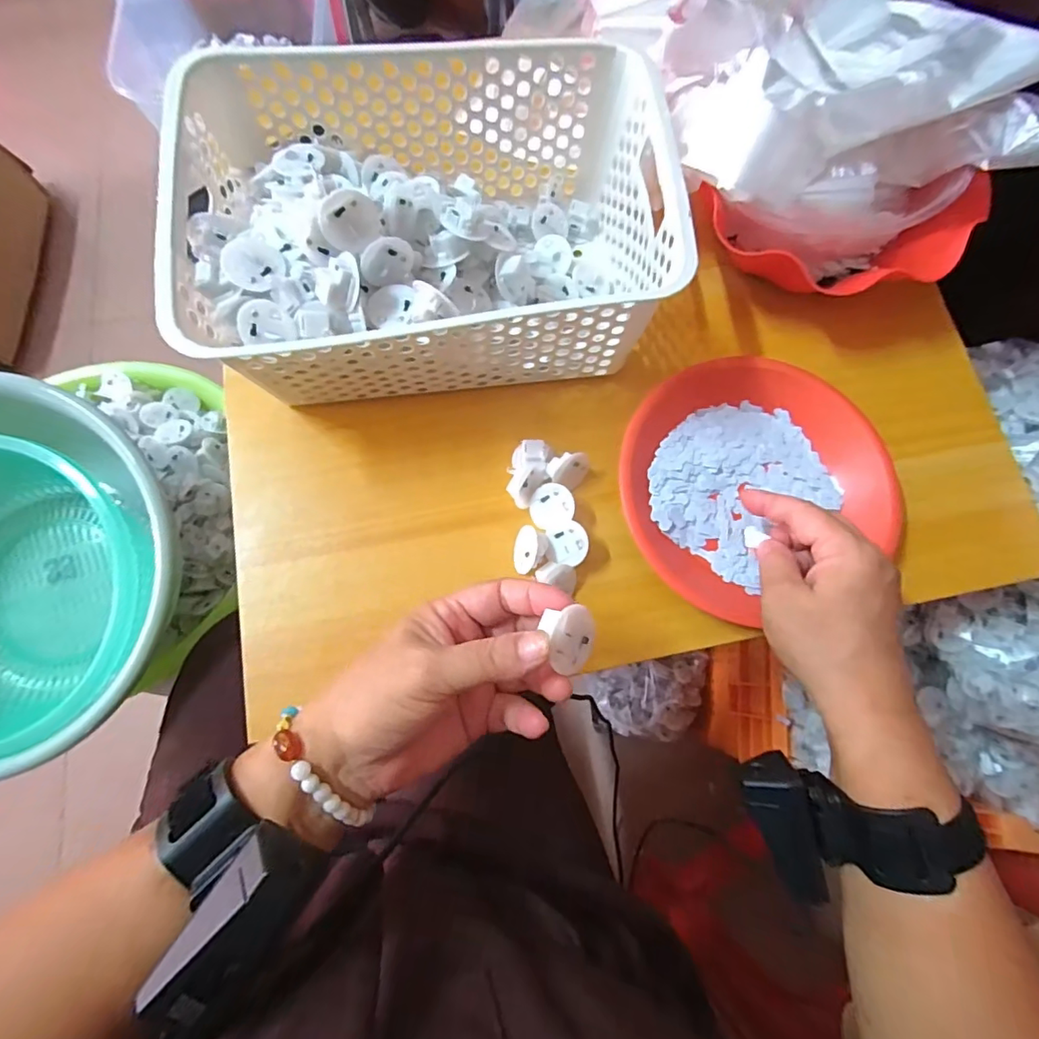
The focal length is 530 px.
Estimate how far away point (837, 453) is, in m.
0.362
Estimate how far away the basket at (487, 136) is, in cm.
36.6
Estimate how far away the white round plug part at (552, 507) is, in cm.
37.4
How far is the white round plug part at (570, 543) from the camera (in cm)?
36.9
